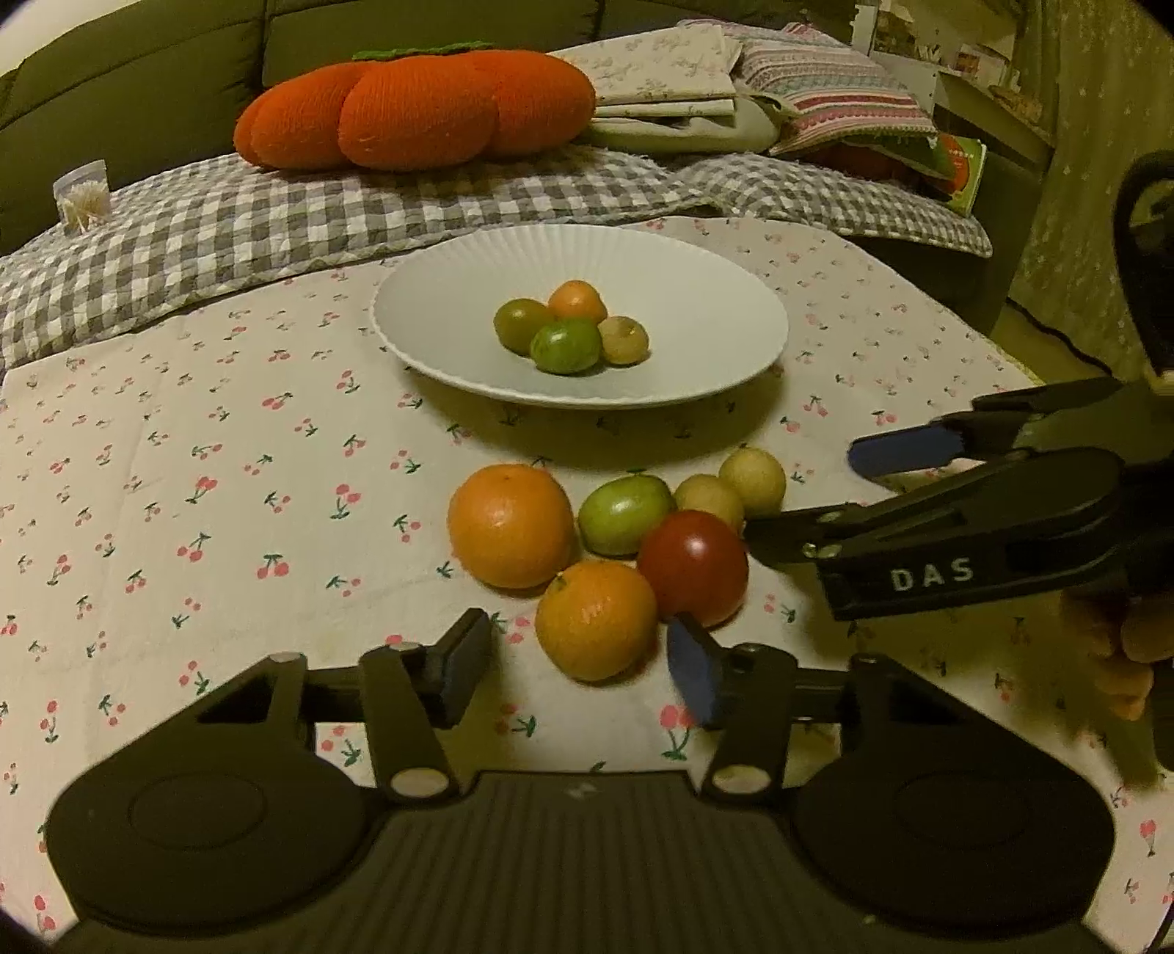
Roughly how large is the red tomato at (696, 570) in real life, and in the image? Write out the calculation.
Actual span ≈ 3.8 cm
Opposite edges: (669, 515), (722, 622)
Span in pixels = √((722 − 669)² + (622 − 515)²) = 119 px
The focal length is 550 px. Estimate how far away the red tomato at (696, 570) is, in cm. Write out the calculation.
Depth = focal length × actual span ÷ span in pixels = 550 × 3.8 ÷ 119 = 17.6 cm
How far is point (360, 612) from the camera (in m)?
0.171
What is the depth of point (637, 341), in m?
0.266
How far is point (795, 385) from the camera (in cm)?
28.2
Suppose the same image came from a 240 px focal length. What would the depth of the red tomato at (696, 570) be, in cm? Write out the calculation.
Depth = focal length × actual span ÷ span in pixels = 240 × 3.8 ÷ 119 = 7.7 cm
